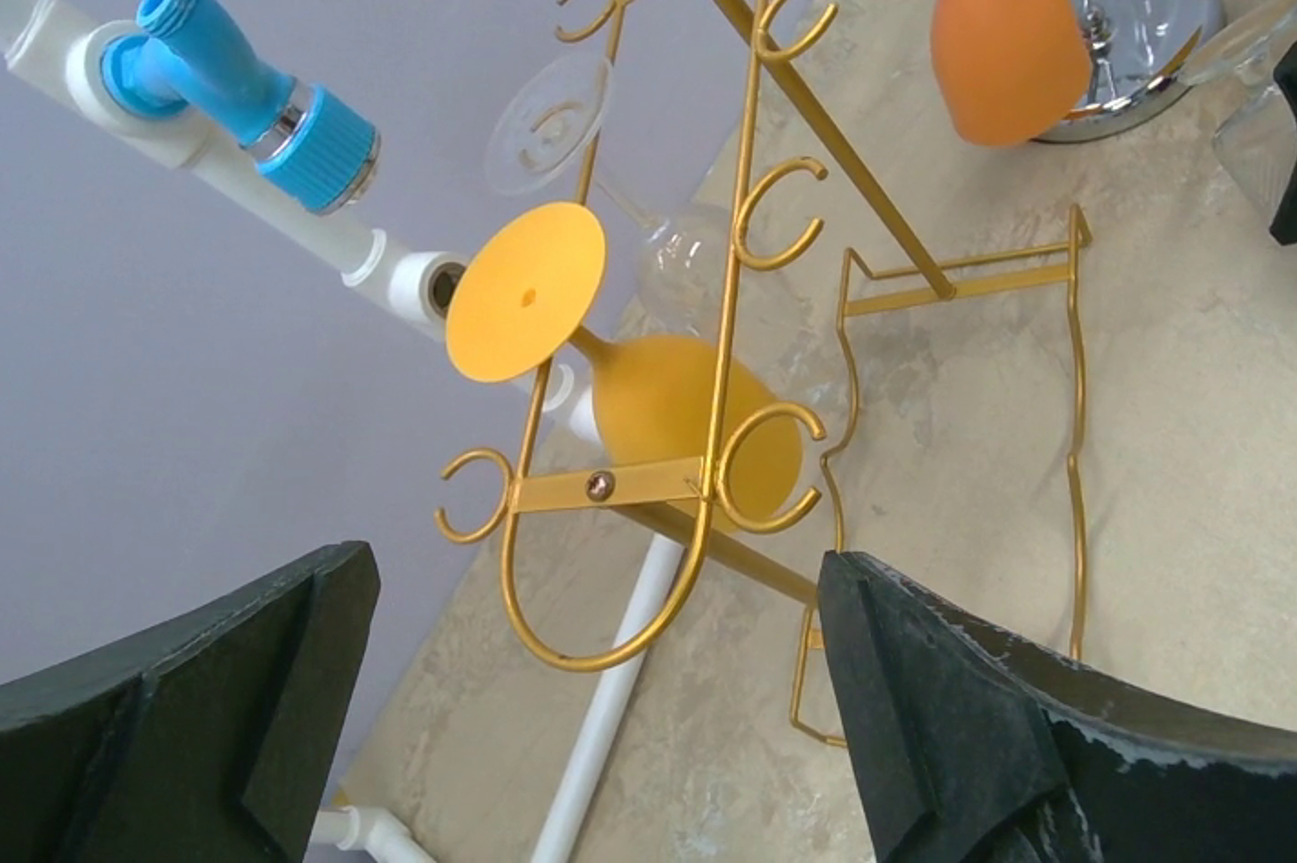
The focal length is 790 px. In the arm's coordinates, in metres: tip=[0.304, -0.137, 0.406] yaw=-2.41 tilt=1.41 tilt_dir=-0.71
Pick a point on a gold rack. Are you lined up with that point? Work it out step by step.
Gold rack: at (631, 490)
Spot straight below the gripper: (1053, 765)
Gap right in the image ~ -0.034 m
Gap up in the image ~ 0.047 m
Image right, in the arm's axes = (cos(yaw), sin(yaw)) = (cos(-2.41), sin(-2.41)) = (-0.744, -0.668)
Image up, in the arm's axes = (-sin(yaw), cos(yaw)) = (0.668, -0.744)
Move = gap right * image right + gap up * image up = -0.034 * (-0.744, -0.668) + 0.047 * (0.668, -0.744) = (0.057, -0.012) m
New position = tip + move = (0.304, -0.137) + (0.057, -0.012) = (0.361, -0.149) m
Length of the move = sqrt(0.057**2 + (-0.012)**2) = 0.058 m
Lined up (within 0.02 m)? 0.058 >= 0.02, so no
